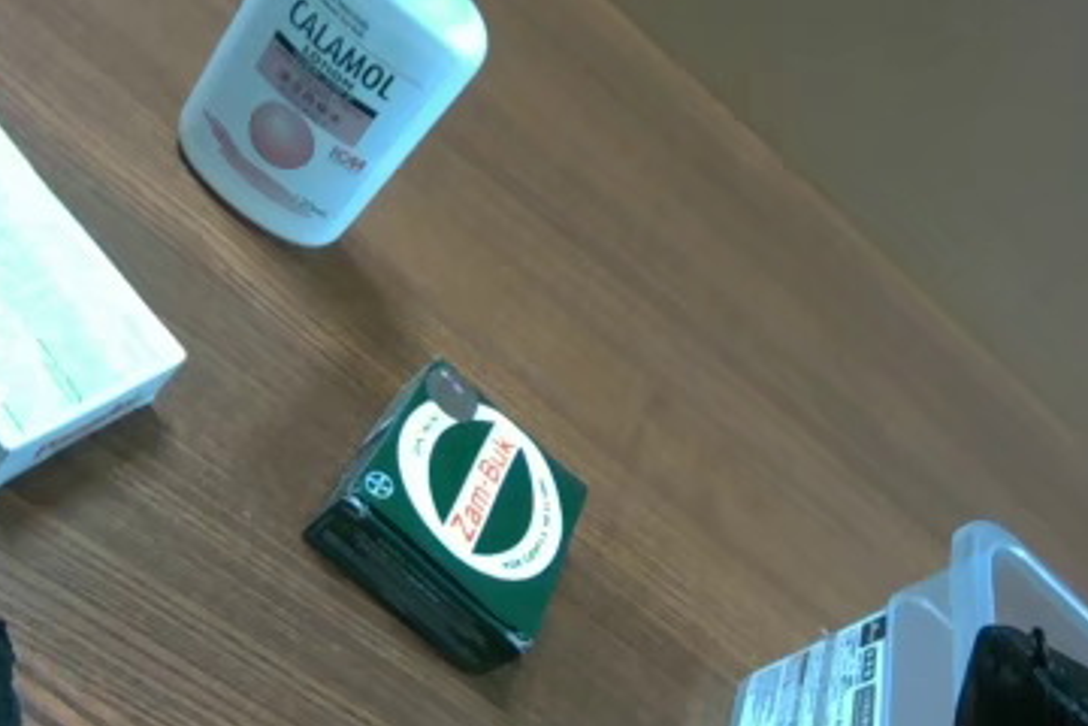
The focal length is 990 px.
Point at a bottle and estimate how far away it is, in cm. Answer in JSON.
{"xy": [349, 55], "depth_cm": 26.0}
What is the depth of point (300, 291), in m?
0.305
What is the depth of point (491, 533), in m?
0.258
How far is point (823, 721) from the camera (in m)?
0.270
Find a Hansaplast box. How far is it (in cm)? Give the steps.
Pixel: (448, 518)
Edges: (366, 442), (551, 597)
Size in the image = sqrt((551 - 366)^2 + (597 - 442)^2) = 241 px
Actual size: about 6.4 cm
Depth = focal length * actual size / size in the image = 990 * 6.4 / 241 = 26.3 cm
